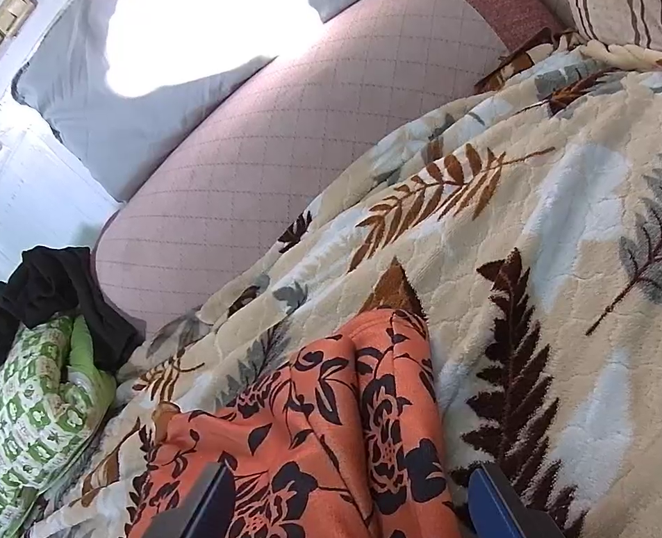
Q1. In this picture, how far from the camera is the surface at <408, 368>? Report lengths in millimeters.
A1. 195 millimeters.

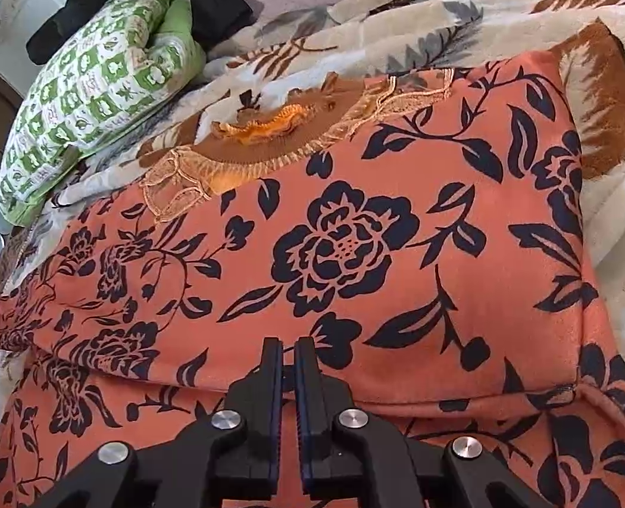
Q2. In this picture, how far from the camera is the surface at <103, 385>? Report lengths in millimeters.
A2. 192 millimeters.

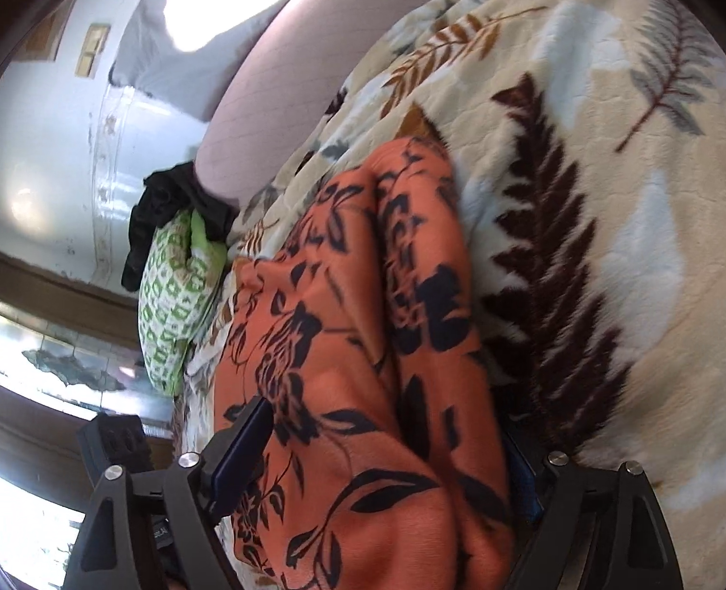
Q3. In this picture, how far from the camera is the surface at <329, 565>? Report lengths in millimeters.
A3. 62 millimeters.

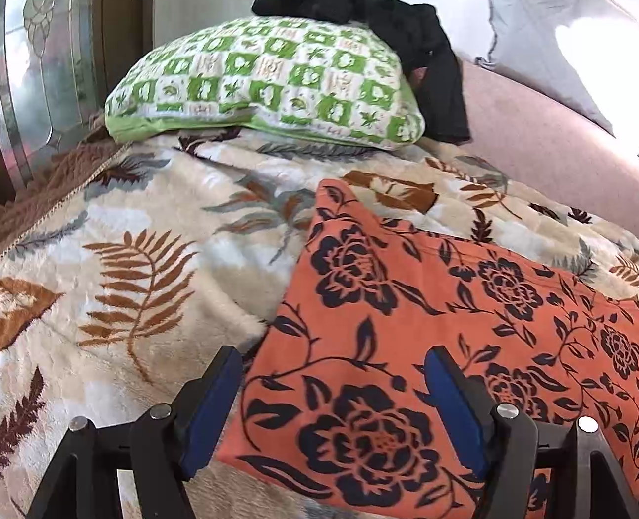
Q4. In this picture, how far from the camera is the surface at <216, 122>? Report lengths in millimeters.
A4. 390 millimeters.

